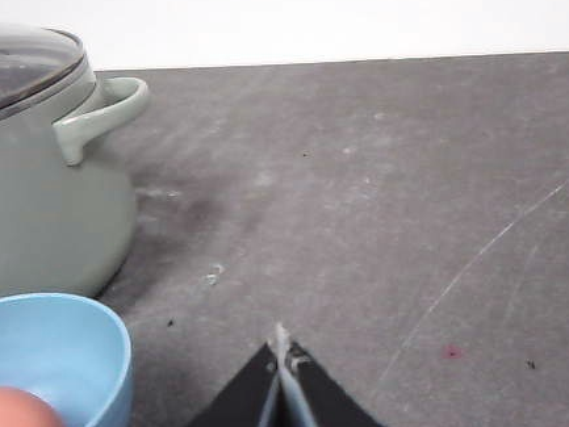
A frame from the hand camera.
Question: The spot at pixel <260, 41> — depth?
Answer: about 0.790 m

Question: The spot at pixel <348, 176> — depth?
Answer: about 0.485 m

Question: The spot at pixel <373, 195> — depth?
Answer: about 0.454 m

